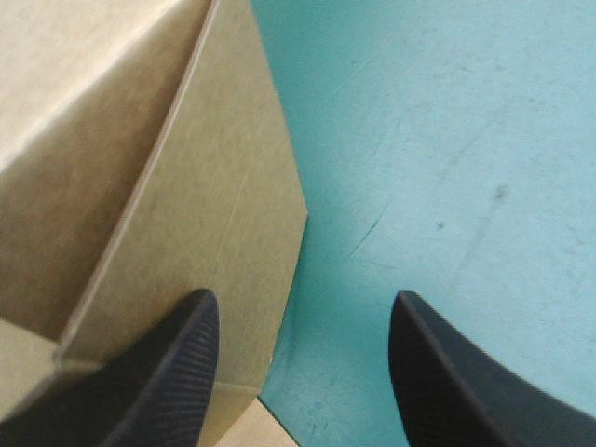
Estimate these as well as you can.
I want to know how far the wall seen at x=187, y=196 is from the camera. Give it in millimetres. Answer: That's 109 millimetres.
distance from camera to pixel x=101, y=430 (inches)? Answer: Close to 2.4 inches.
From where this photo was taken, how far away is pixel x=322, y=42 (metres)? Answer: About 0.299 metres from the camera.
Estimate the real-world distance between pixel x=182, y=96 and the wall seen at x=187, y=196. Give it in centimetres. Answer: Roughly 2.4 centimetres.
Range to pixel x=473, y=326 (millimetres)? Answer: Roughly 250 millimetres from the viewpoint.
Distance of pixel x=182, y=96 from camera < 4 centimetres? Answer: no
